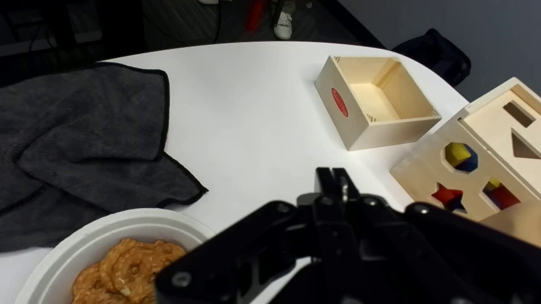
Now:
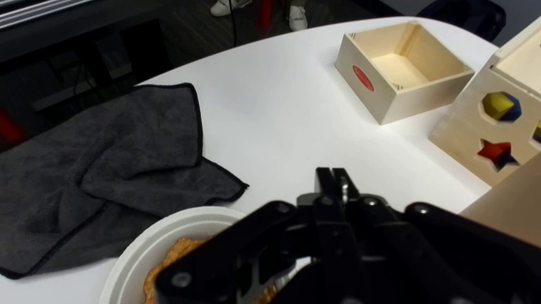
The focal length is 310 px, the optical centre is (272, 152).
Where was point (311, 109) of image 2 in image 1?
[284, 122]
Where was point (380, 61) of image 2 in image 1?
[358, 89]
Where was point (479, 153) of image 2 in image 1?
[433, 194]
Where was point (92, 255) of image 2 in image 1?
[17, 242]
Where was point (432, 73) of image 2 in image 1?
[403, 111]
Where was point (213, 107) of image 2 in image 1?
[184, 101]
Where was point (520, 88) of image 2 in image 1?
[481, 144]
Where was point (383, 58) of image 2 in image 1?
[360, 86]
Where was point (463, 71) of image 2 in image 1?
[432, 115]
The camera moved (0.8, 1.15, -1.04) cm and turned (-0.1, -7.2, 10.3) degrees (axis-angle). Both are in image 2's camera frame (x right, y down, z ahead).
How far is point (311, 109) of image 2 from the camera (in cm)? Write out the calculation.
Same point in image 1: (284, 122)
Lens distortion: small
Without the rotation = (284, 122) rotated by (0.1, 7.2, -10.3) degrees = (317, 116)
Parallax in y = 116 - 109 = 7 px, too small to triangulate
Depth by eye ~ 44.5 cm
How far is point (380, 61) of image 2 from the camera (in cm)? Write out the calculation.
Same point in image 1: (358, 89)
Lens distortion: small
Without the rotation = (358, 89) rotated by (0.1, 7.2, -10.3) degrees = (388, 67)
Parallax in x = 388 - 380 = 8 px, too small to triangulate
Depth by eye ~ 50.9 cm
